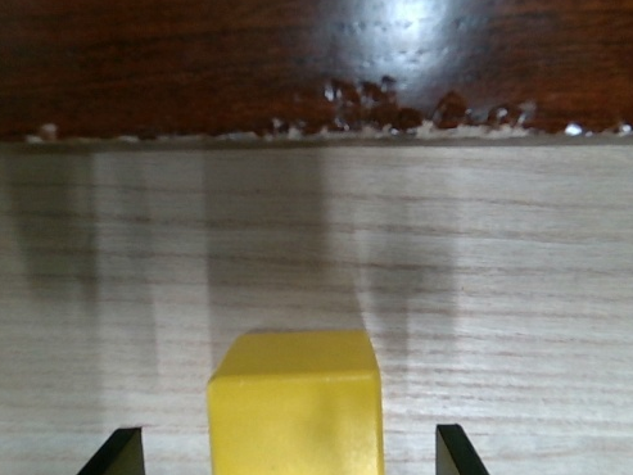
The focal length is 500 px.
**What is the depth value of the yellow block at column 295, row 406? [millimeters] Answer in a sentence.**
The yellow block at column 295, row 406 sits about 138 mm away.

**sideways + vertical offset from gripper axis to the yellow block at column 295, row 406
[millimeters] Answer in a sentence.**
You'd go 3 mm right and 20 mm up.

